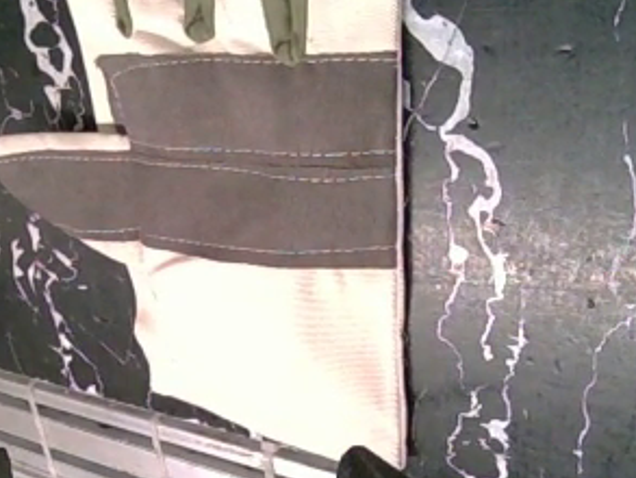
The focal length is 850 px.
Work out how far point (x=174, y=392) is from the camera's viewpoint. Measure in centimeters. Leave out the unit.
39.5
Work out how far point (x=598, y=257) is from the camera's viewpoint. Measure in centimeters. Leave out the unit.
28.3
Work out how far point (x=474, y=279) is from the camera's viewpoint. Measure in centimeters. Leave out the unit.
30.6
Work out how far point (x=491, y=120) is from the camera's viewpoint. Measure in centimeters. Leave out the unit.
28.4
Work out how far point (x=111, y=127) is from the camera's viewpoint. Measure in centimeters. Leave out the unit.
35.5
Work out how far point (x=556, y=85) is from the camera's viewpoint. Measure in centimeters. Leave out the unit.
27.1
